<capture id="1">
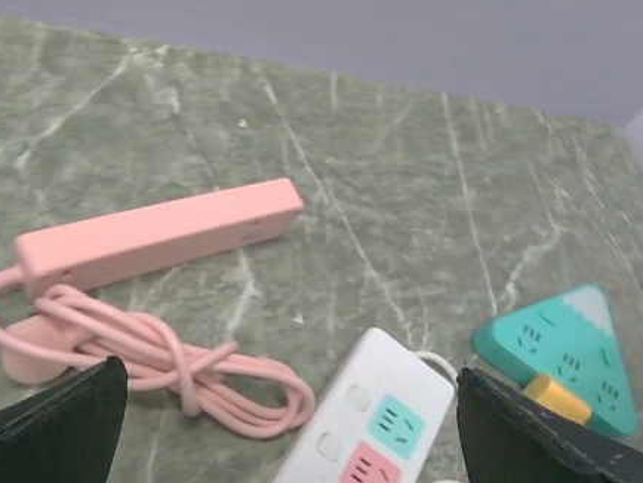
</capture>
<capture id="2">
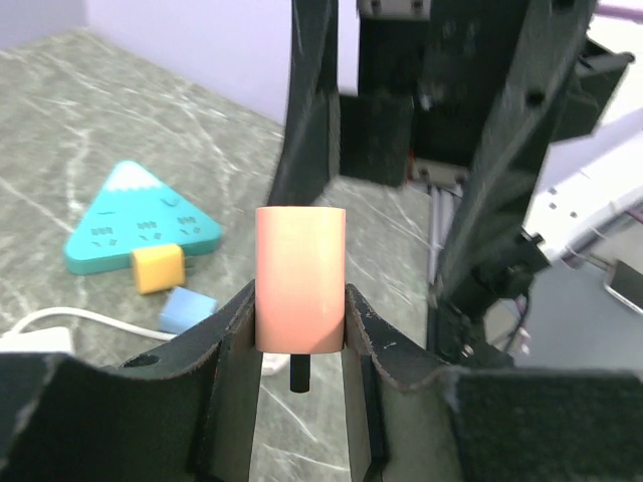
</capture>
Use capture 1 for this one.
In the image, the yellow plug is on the right.
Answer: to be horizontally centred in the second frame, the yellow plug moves right.
